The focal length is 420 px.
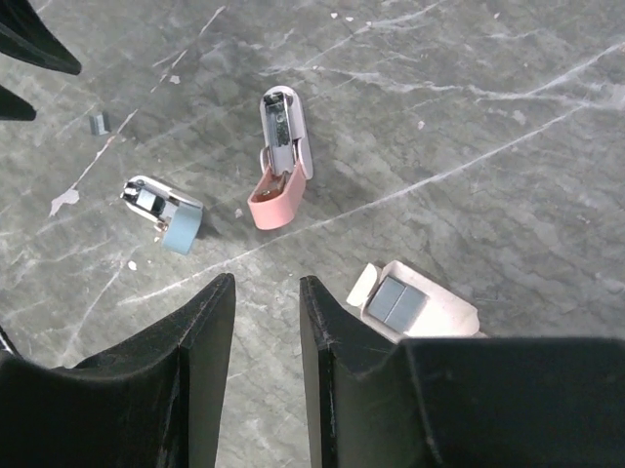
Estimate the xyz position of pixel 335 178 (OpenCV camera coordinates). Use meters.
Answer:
(0.014, -0.036, 0.277)

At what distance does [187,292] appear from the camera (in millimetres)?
301

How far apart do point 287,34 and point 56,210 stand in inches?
8.97

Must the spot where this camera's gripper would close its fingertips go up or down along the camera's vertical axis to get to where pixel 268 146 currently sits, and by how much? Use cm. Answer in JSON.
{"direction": "up", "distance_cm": 7.5}

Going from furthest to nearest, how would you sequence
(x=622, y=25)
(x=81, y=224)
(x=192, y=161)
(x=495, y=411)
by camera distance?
(x=81, y=224) > (x=192, y=161) > (x=622, y=25) > (x=495, y=411)

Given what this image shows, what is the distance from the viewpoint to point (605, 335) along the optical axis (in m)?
0.24

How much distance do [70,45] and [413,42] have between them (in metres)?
0.27

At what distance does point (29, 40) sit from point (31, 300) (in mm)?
211

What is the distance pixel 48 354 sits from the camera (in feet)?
1.08

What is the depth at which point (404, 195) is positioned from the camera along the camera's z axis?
10.50 inches

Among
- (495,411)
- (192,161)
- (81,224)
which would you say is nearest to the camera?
(495,411)

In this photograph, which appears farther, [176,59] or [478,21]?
[176,59]

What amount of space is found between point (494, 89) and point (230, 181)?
0.17 meters

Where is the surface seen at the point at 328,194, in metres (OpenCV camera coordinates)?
(0.010, -0.026, 0.278)

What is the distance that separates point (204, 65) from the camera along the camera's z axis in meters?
0.30

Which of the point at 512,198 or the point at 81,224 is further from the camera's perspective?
the point at 81,224

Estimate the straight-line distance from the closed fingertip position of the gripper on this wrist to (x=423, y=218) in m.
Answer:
0.14

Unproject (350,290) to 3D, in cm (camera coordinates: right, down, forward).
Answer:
(2.3, 3.6, 27.4)

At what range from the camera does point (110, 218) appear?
0.32 metres

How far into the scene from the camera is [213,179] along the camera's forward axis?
297 mm

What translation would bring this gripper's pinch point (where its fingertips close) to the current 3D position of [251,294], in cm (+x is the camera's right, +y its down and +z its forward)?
(-2.6, 2.4, 14.0)

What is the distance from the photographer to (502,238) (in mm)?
254

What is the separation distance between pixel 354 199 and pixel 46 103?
0.27 meters

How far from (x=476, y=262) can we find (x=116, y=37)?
307 mm

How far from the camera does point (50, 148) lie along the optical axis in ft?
1.09

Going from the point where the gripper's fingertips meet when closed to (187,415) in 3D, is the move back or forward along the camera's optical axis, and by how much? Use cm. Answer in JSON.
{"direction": "back", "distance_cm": 7.1}
